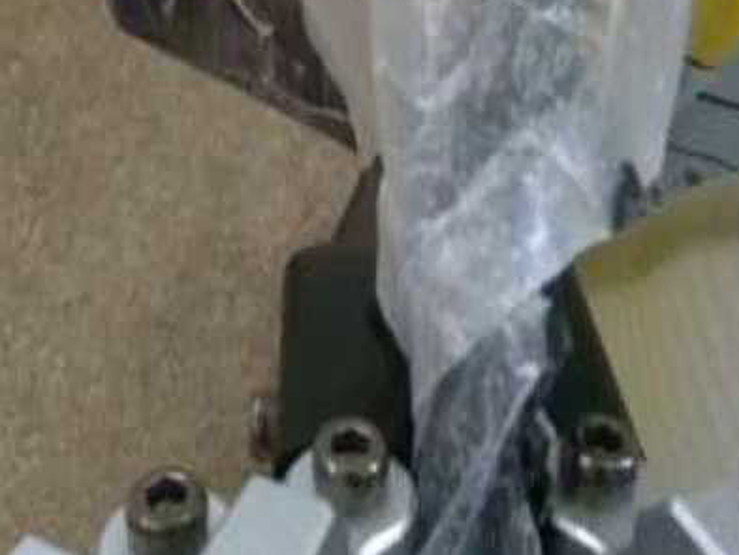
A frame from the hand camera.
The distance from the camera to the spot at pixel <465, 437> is 10.3 cm.
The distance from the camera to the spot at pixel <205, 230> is 34.1 cm.
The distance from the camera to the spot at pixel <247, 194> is 34.8 cm.
